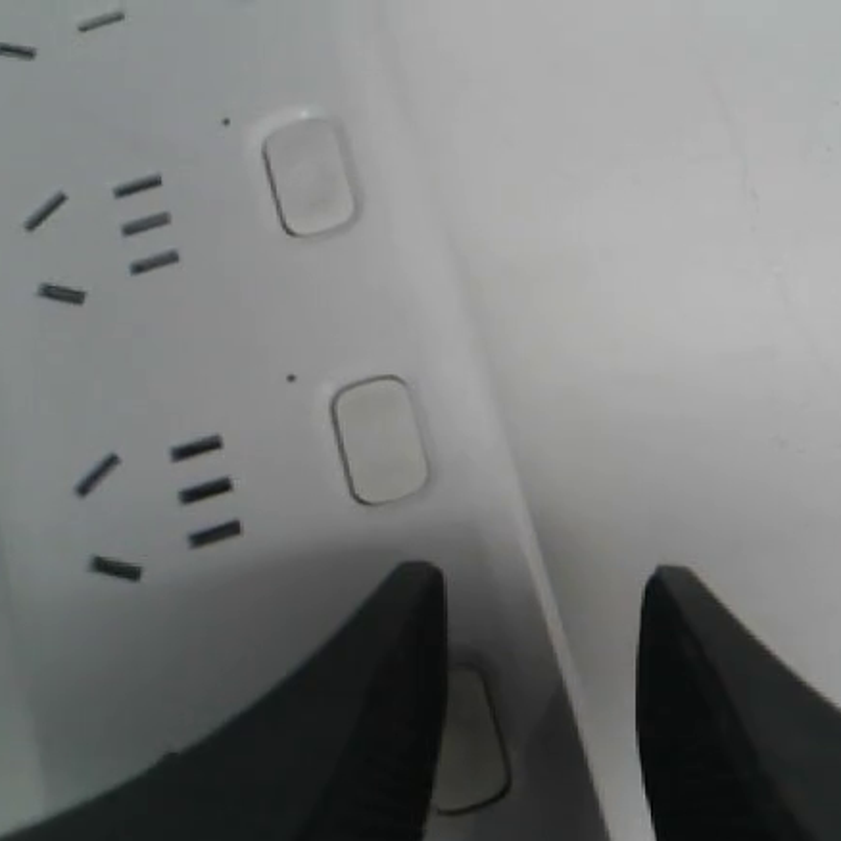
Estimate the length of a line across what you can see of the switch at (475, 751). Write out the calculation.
True size ≈ 1.6 cm
Endpoints: (469, 810), (484, 680)
Size in pixels = √((484 − 469)² + (810 − 680)²) = 131 px
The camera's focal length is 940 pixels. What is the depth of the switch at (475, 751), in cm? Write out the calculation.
Distance from the camera = focal length × true size ÷ size in pixels = 940 × 1.6 ÷ 131 = 11.5 cm
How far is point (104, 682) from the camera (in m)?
0.121
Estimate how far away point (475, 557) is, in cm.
12.5
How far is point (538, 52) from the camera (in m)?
0.158
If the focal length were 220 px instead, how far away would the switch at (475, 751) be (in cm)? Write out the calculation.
Distance from the camera = focal length × true size ÷ size in pixels = 220 × 1.6 ÷ 131 = 2.7 cm
